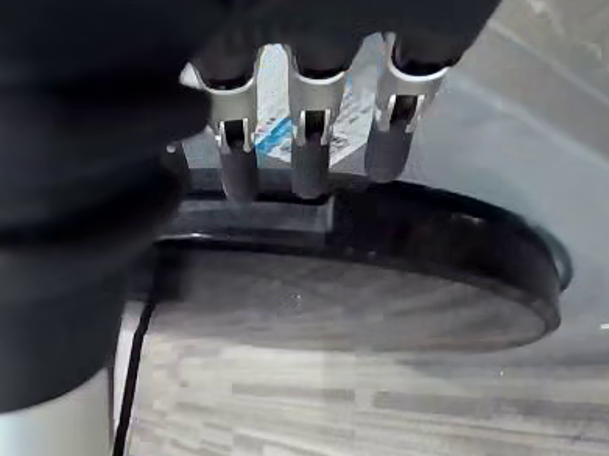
Determine the distance from point (586,207) to point (7,276). (in metres) Answer in JSON.
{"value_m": 0.333}
Would point (10,243) be farther from the viewpoint than point (464,120)? Answer in JSON.
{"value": false}
How far does point (128,123) lie from the point of view of this shot? (in metres) Answer in JSON.
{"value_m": 0.061}
Is the camera closer to point (7,276) than to point (601,115)? Answer in JSON.
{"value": true}
Estimate the real-world distance between point (10,243) and point (601,115). (in metres) Answer in JSON.
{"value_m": 0.259}
Say the depth of point (586,207). (in metres) Answer in JSON.
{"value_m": 0.323}
